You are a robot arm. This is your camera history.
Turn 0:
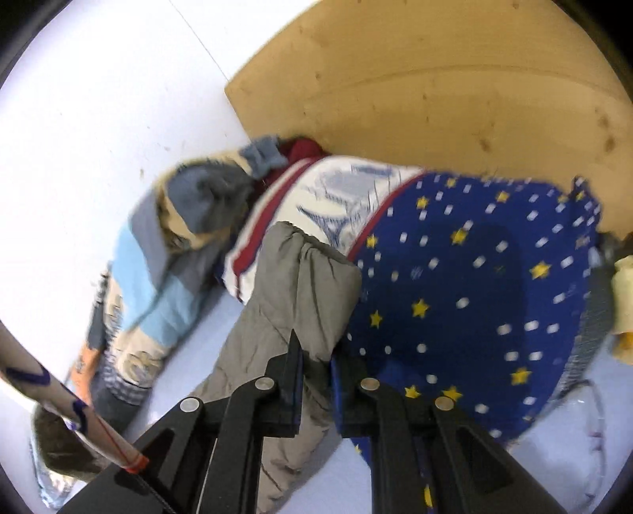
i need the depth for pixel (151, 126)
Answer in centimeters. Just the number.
59.9
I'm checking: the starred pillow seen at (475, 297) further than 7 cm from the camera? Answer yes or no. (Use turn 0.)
Yes
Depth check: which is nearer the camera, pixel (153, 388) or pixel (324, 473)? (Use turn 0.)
pixel (324, 473)
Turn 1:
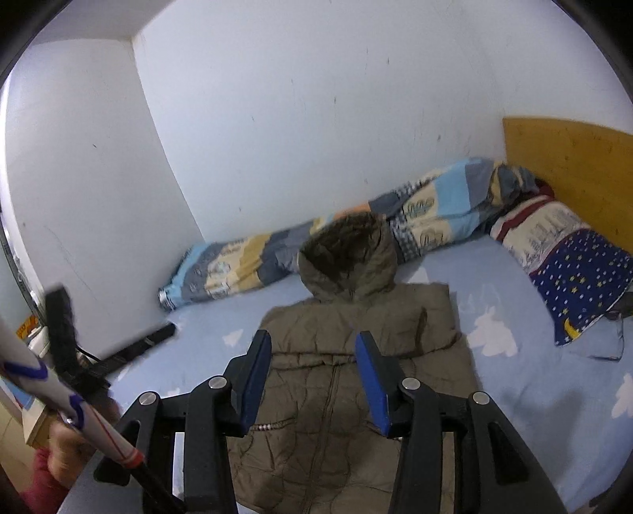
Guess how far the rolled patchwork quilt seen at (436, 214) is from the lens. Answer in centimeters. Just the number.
73.3
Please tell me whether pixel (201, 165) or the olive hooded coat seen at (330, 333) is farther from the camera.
pixel (201, 165)
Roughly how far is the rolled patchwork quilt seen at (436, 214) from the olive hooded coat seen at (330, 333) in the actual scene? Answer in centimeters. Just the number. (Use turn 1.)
55.2
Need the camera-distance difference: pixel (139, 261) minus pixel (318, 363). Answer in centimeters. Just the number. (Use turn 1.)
53.1
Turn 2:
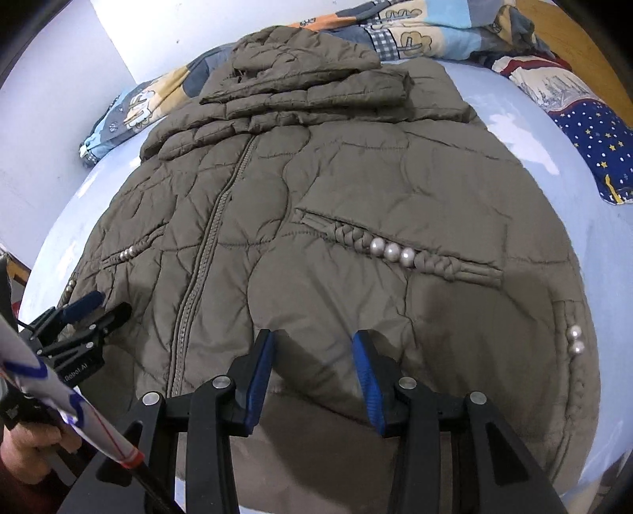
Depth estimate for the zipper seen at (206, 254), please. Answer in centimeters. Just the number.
16.7
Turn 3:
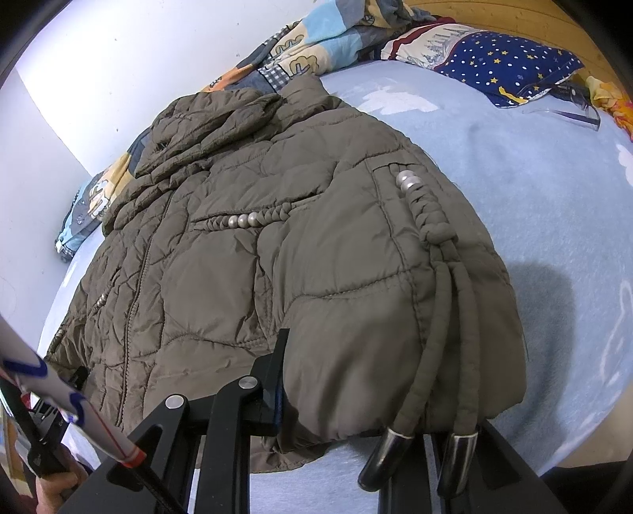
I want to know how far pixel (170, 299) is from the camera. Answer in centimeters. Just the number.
15.9
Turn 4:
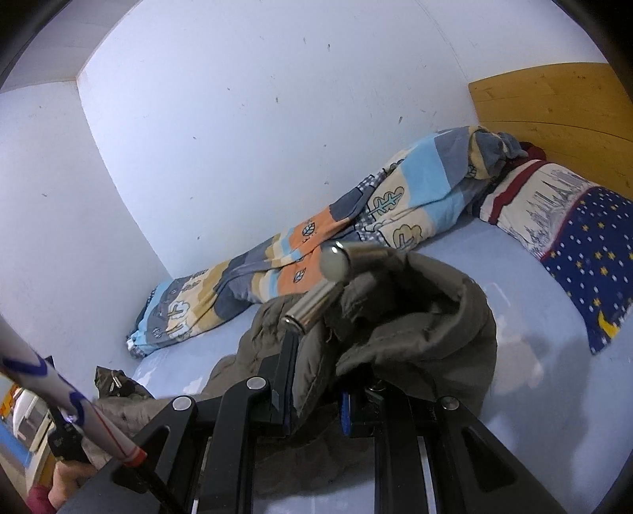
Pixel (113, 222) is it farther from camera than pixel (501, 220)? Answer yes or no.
Yes
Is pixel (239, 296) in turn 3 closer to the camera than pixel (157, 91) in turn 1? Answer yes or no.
Yes
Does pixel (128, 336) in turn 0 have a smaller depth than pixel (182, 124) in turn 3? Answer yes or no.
No
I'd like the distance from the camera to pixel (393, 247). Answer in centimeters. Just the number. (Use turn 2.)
13.3
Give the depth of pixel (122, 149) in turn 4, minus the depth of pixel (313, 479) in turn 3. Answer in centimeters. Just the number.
87.5
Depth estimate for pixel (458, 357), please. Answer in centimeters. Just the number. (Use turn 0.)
14.5
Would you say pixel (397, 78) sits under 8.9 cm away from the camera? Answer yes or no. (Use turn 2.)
No
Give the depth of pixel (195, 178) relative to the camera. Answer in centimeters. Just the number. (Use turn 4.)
107.0
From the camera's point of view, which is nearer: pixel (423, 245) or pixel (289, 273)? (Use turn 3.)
pixel (423, 245)
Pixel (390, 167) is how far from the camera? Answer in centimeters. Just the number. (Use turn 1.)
110.5
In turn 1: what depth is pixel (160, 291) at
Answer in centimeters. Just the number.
106.6
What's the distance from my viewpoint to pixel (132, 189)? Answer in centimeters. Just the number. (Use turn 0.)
65.0
